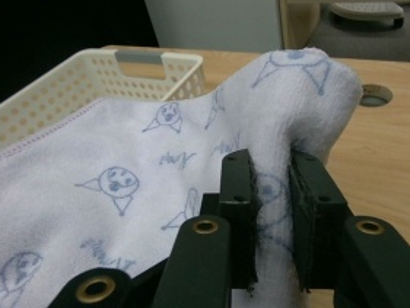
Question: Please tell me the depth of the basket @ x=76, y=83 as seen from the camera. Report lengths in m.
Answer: 0.460 m

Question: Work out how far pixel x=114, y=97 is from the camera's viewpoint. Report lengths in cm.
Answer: 48.8 cm

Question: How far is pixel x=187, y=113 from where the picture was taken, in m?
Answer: 0.181 m

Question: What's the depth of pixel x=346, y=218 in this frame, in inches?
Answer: 2.7 in

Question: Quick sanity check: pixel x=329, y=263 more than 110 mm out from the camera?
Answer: no

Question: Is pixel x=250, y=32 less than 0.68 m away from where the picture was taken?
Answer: no

